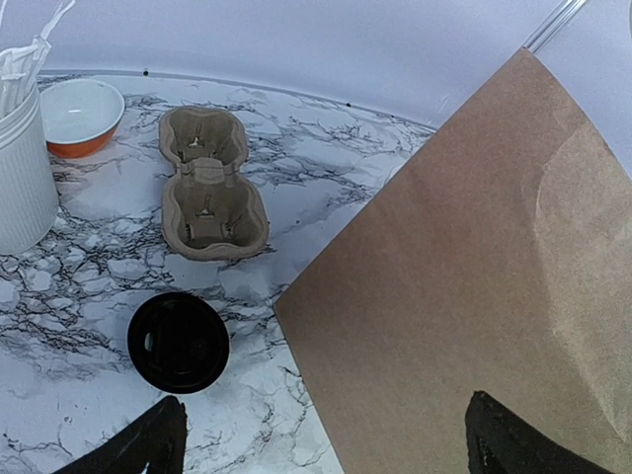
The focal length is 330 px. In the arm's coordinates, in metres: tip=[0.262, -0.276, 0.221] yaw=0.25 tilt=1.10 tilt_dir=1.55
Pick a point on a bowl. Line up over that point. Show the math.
Bowl: at (82, 109)
Going straight down, the gripper lands at: (212, 428)
Gap right in the picture ≈ -0.232 m
Gap up in the picture ≈ 0.303 m
Picture right, in the arm's axes = (cos(yaw), sin(yaw)) = (cos(0.25), sin(0.25)) = (0.969, 0.247)
Picture up, in the arm's axes = (-sin(yaw), cos(yaw)) = (-0.247, 0.969)
Move = gap right × picture right + gap up × picture up = -0.232 × (0.969, 0.247) + 0.303 × (-0.247, 0.969) = (-0.300, 0.236) m
New position = tip + move = (0.262, -0.276) + (-0.300, 0.236) = (-0.038, -0.040) m
Distance to move = √((-0.300)² + 0.236²) = 0.382 m
Lined up to begin with (within 0.02 m)? 0.382 ≥ 0.02, so no
